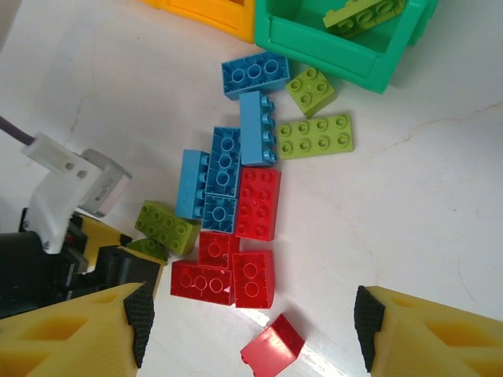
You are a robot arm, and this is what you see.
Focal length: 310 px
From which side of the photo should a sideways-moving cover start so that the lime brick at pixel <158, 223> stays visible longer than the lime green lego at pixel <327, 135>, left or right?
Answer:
right
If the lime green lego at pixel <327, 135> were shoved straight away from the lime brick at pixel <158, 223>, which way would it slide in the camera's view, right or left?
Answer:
right
